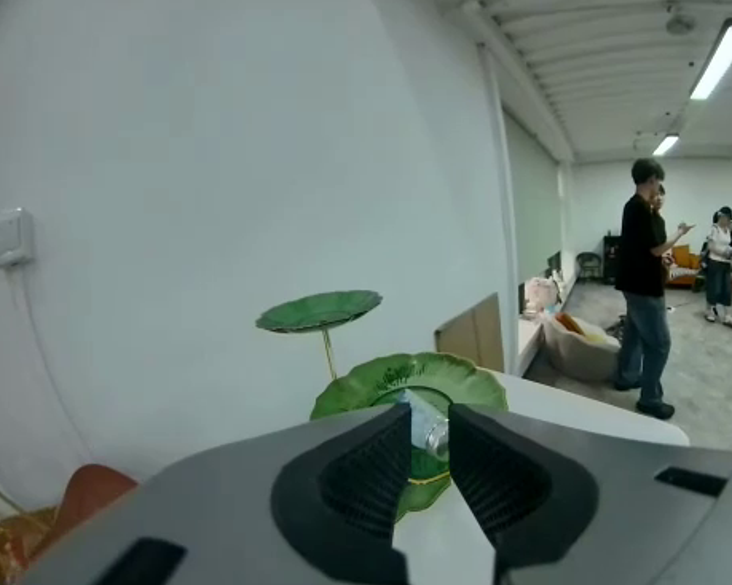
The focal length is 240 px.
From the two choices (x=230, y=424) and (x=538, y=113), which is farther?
(x=538, y=113)

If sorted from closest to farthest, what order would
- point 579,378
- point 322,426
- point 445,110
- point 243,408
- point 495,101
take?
point 322,426
point 243,408
point 445,110
point 495,101
point 579,378

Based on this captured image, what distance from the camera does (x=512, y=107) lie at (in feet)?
5.84

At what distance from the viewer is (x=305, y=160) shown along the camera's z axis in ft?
1.86

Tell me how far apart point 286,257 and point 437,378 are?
0.44 metres

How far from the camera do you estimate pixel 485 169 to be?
114.3cm

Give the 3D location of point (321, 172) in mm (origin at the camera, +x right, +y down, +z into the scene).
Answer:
(-125, -306, 599)

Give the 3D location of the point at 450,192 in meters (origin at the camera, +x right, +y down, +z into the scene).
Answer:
(0.352, -0.443, 0.951)

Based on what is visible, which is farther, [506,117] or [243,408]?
[506,117]

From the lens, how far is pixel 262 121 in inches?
19.28

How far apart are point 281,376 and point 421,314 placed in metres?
0.53

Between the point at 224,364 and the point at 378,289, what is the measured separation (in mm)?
458

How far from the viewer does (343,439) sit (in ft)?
0.25

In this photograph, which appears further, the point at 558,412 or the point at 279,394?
the point at 279,394

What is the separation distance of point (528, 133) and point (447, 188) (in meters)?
2.56

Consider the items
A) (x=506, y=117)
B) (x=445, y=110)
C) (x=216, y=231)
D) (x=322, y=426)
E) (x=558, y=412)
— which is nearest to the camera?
(x=322, y=426)

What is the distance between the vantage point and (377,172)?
0.71 meters

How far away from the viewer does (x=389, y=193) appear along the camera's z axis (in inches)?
29.37

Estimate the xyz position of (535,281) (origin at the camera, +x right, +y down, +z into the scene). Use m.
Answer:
(1.982, -0.129, 2.389)

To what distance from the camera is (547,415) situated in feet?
1.10

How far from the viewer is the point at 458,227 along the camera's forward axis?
100.0cm

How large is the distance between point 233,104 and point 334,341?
62.4cm

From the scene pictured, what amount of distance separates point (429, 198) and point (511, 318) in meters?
1.10
